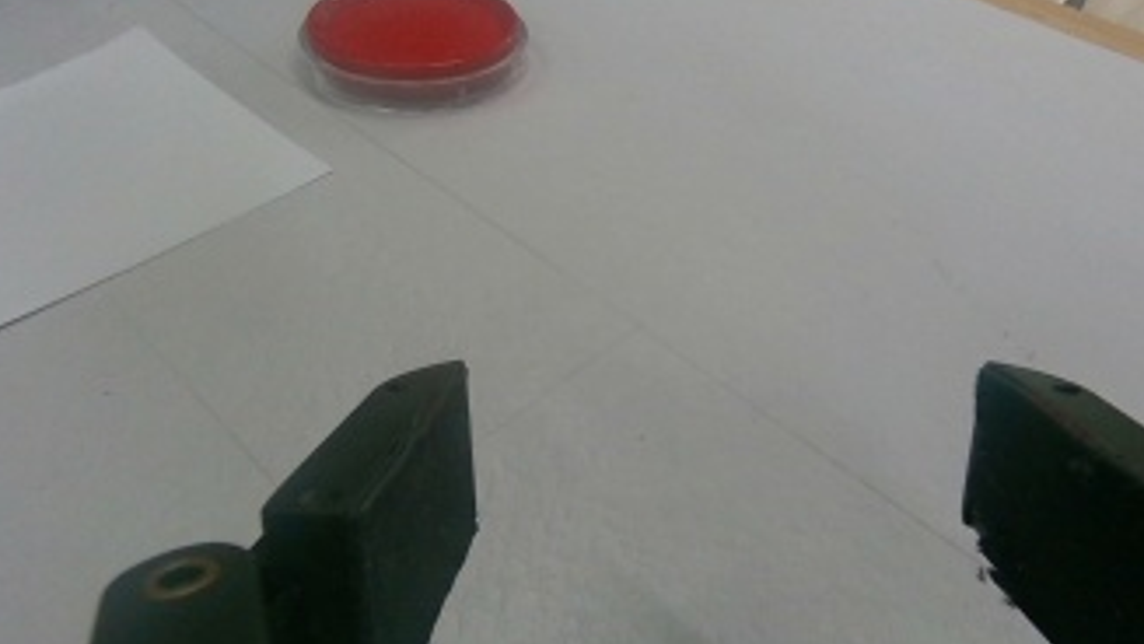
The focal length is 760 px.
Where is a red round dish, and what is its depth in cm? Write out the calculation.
Location: (411, 29)
Edge pixels: (306, 31), (523, 31)
Size in the image = 523 - 306 = 217 px
Real size ≈ 7.5 cm
Distance = focal length × real size / size in the image = 760 × 7.5 / 217 = 26.3 cm
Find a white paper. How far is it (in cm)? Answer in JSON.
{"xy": [106, 159], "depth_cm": 22.6}
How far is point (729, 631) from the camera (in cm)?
14.7
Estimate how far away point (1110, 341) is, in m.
0.214
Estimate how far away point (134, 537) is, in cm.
14.8
